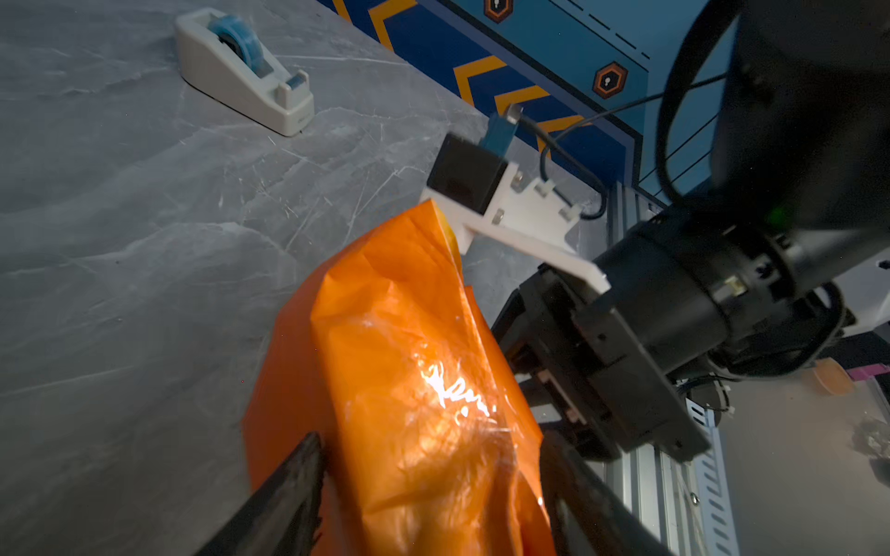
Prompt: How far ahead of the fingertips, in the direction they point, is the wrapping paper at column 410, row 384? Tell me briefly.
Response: Roughly 0.5 centimeters.

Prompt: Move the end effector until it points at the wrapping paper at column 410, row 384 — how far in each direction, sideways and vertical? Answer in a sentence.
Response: The offset is 0.8 centimeters left and 1.9 centimeters up.

